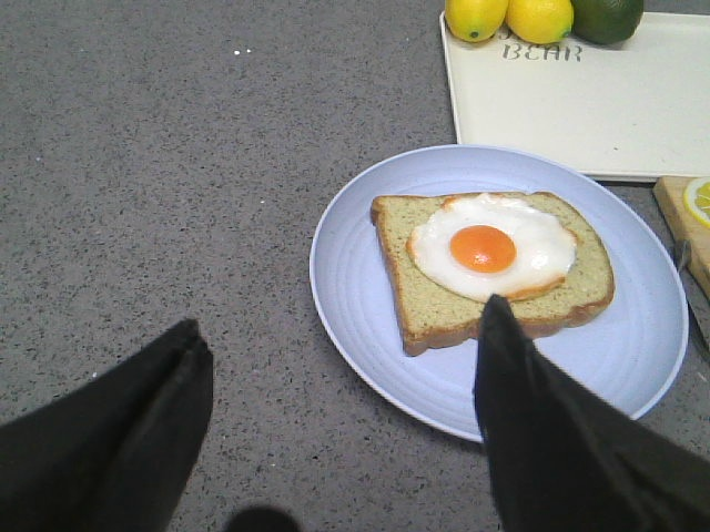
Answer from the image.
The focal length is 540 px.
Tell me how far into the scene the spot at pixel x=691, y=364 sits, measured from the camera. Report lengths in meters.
0.332 m
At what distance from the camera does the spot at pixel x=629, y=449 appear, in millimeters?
71 mm
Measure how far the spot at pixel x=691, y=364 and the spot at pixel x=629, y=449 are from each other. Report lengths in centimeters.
31.3 cm
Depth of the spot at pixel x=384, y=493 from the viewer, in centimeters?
27.6 cm
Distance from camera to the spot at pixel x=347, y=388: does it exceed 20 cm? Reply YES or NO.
YES
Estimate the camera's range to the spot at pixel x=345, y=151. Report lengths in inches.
17.7 in
